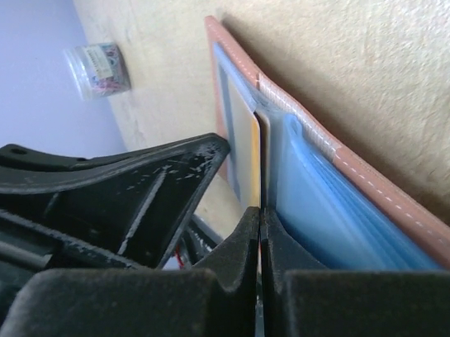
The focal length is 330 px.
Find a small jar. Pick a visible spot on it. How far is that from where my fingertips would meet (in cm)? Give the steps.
Where the fingertips would meet: pixel (259, 214), depth ≈ 15.0 cm
Small jar: pixel (98, 69), depth ≈ 35.7 cm
Ahead = object depth − fingertip depth = 35.7 − 15.0 = 20.7 cm
Right of the fingertips ≈ -18.1 cm
Down from the fingertips ≈ -13.8 cm
Total distance = √(ahead² + right² + down²) = √(20.7² + (-18.1)² + (-13.8)²) = 30.8 cm
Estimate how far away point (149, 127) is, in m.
0.380
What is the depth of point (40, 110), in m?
0.588
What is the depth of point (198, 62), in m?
0.192
